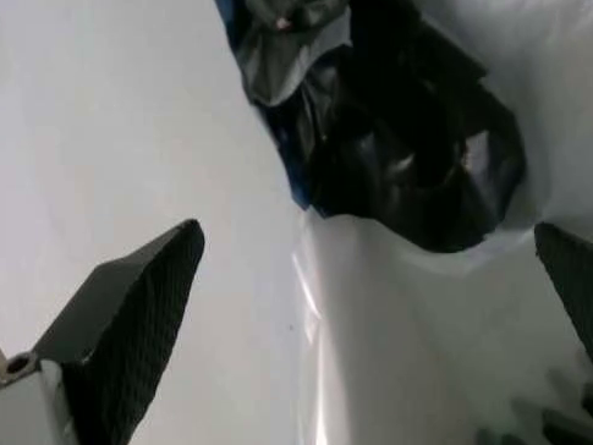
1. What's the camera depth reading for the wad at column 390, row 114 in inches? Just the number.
4.5
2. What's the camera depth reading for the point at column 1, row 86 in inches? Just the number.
14.5
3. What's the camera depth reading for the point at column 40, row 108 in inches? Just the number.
13.3
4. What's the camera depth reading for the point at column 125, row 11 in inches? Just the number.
9.2
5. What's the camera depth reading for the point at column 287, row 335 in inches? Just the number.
9.3
